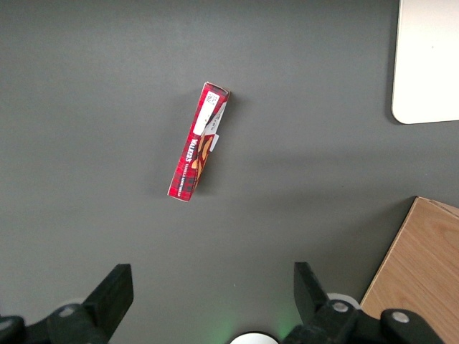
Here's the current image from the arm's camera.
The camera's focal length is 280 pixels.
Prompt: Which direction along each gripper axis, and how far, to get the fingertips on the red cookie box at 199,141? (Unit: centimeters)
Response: 4.0 cm left, 5.8 cm up, 32.3 cm forward.

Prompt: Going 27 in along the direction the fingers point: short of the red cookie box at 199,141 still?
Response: no

